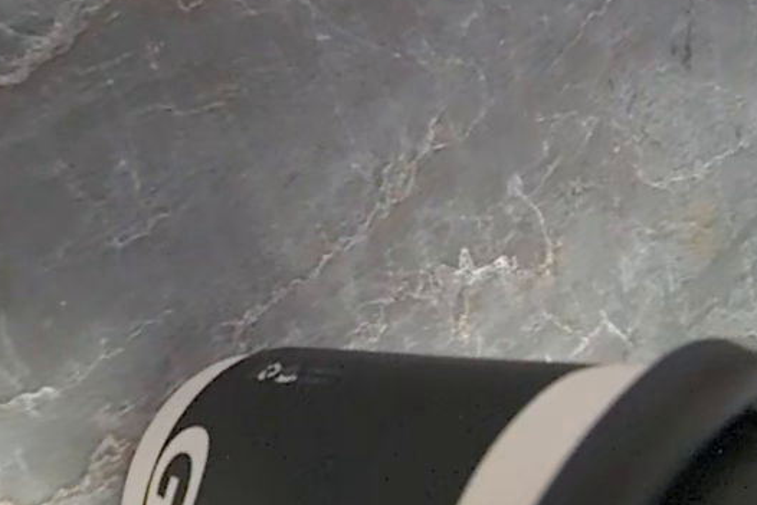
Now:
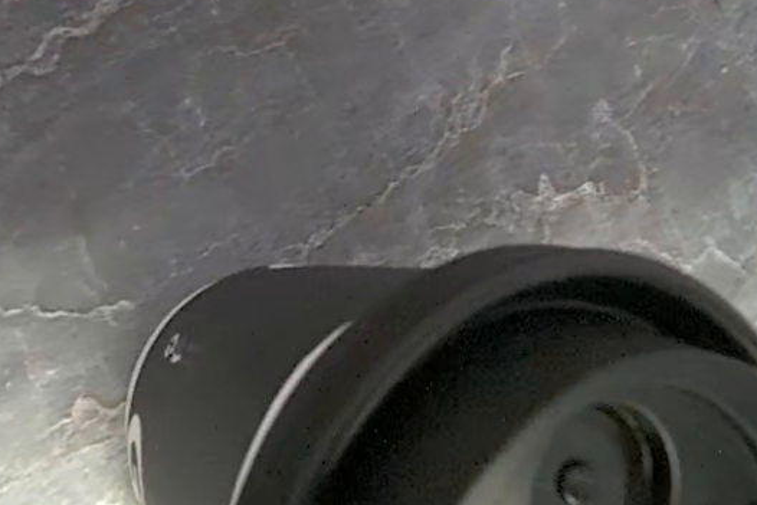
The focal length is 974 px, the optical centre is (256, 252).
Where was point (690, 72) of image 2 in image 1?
[588, 150]
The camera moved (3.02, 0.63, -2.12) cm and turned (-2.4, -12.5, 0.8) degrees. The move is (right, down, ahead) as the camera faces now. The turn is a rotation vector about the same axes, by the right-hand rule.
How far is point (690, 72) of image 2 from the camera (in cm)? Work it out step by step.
Same point in image 1: (588, 150)
Lens distortion: small, but non-square pixels can throw off triangulation
Depth ≈ 26.2 cm
